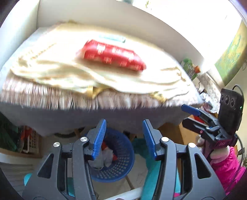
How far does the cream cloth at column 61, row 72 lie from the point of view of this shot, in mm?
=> 143mm
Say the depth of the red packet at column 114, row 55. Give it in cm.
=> 18.4cm
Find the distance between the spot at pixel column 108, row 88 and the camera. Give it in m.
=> 0.167m
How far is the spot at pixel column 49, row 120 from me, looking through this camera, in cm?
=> 17.1cm
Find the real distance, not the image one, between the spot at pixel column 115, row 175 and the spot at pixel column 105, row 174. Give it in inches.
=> 2.9in
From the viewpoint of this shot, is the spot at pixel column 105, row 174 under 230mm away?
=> no
